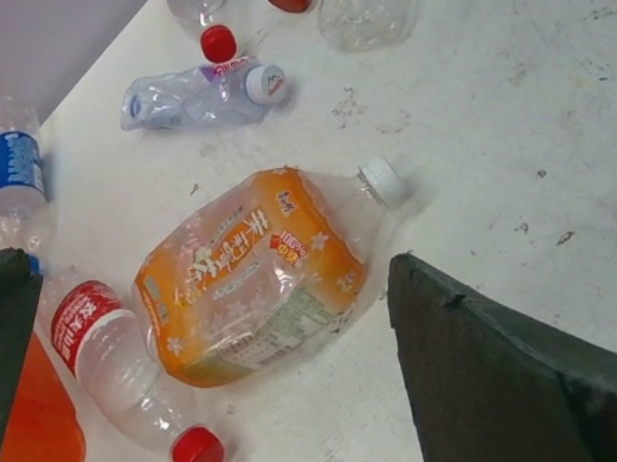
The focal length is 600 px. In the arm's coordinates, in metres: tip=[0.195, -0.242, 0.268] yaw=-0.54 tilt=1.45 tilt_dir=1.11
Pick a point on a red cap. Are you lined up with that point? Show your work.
Red cap: pixel (196, 451)
Spot straight below the gripper: (471, 427)
Gap right in the picture ≈ -0.162 m
Gap up in the picture ≈ -0.006 m
Picture right, in the arm's axes = (cos(yaw), sin(yaw)) = (cos(-0.54), sin(-0.54)) = (0.858, -0.514)
Picture up, in the arm's axes = (-sin(yaw), cos(yaw)) = (0.514, 0.858)
Move = gap right · picture right + gap up · picture up = -0.162 · (0.858, -0.514) + (-0.006) · (0.514, 0.858) = (-0.142, 0.078) m
Goal = tip + move = (0.195, -0.242) + (-0.142, 0.078) = (0.053, -0.164) m
Length of the move = √((-0.142)² + 0.078²) = 0.162 m
Lined up (within 0.02 m)? 0.162 ≥ 0.02, so no
